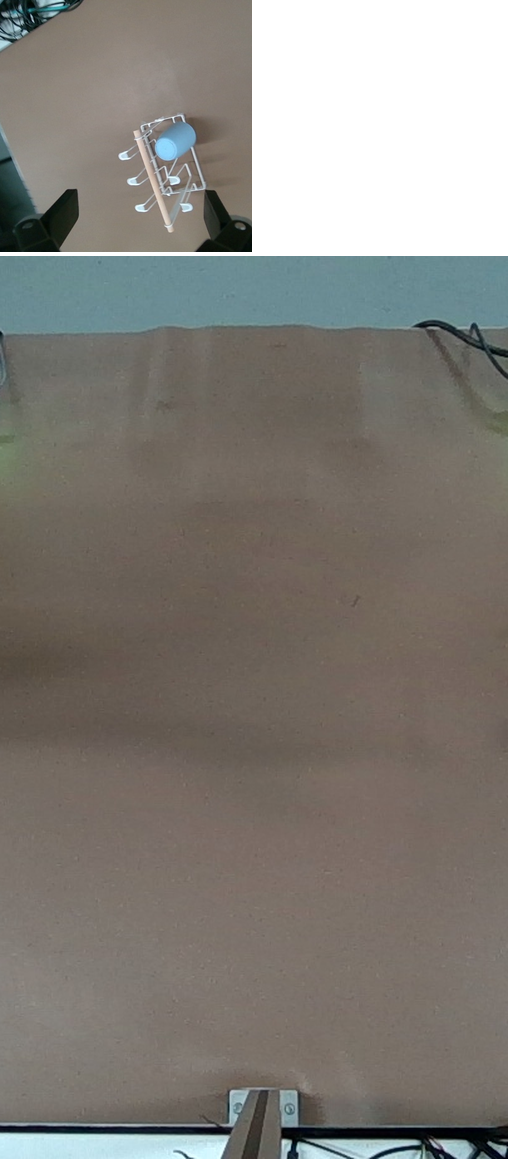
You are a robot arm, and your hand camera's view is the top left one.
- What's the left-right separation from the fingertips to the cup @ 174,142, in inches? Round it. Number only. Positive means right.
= 2
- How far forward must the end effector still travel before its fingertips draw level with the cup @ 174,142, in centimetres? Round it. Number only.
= 29
